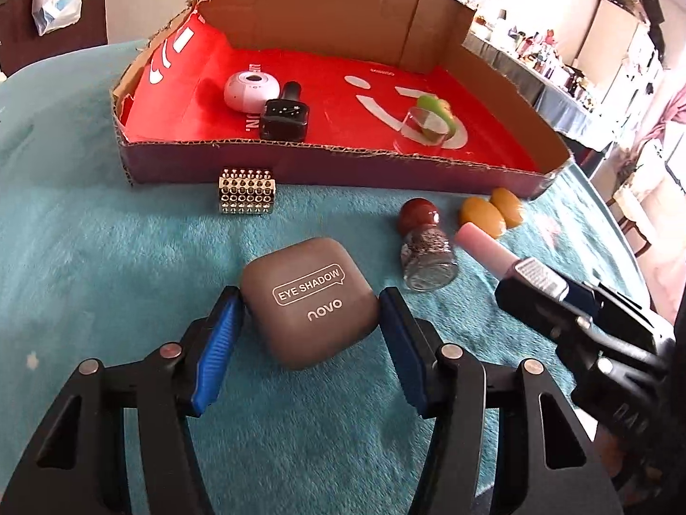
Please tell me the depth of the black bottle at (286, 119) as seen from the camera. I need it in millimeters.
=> Approx. 198 mm
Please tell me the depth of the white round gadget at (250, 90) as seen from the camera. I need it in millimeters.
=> Approx. 212 mm
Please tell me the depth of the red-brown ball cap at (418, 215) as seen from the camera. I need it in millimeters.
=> Approx. 166 mm
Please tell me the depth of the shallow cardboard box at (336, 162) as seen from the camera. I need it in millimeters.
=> Approx. 165 mm
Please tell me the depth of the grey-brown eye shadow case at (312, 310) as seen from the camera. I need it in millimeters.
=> Approx. 104 mm
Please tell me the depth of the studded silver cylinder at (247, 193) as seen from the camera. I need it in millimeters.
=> Approx. 153 mm
